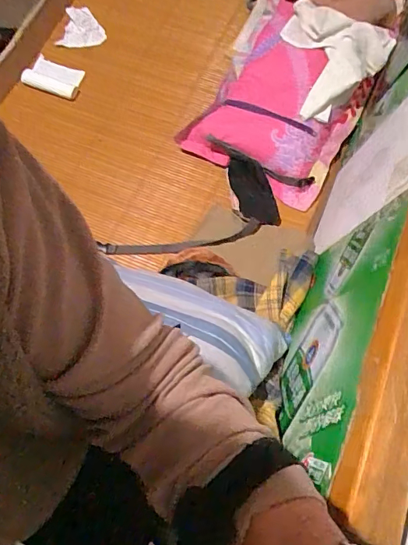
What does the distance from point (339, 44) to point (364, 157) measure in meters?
0.287

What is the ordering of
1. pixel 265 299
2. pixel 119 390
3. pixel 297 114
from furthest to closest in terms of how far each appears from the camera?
pixel 297 114 → pixel 265 299 → pixel 119 390

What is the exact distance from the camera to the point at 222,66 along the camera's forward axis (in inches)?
42.83

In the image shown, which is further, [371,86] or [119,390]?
[371,86]

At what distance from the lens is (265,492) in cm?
22.9

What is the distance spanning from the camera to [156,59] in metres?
1.135

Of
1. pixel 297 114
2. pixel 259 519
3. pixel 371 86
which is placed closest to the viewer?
pixel 259 519

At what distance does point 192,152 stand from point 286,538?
0.901 m

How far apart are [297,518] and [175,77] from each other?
1.080 m

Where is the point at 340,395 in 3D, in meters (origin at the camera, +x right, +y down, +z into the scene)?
(0.157, 0.141, 0.509)

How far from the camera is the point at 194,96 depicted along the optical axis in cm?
106.1

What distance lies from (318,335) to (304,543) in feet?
1.487

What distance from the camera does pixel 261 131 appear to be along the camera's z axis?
0.949 meters

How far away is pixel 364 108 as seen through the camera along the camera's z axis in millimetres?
1029

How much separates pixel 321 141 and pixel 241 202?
8.52 inches

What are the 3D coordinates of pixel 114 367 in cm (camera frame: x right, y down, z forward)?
(-5.0, 5.3, 24.6)

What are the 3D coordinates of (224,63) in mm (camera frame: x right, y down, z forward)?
(51, -517, 1083)

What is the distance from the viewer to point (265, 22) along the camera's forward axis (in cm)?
110.4

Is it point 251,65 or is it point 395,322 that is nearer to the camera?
point 395,322

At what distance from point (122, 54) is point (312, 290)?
0.828m

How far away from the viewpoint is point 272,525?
0.217 meters

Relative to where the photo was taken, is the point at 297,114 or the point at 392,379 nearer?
the point at 392,379

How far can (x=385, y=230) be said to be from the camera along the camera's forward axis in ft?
1.910
